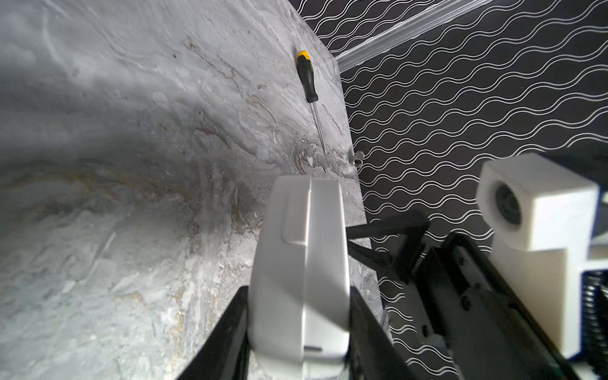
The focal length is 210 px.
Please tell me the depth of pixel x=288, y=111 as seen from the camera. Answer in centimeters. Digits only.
35
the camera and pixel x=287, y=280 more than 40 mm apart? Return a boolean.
true
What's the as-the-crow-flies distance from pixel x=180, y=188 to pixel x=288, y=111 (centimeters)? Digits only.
22
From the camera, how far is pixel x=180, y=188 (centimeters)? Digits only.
17
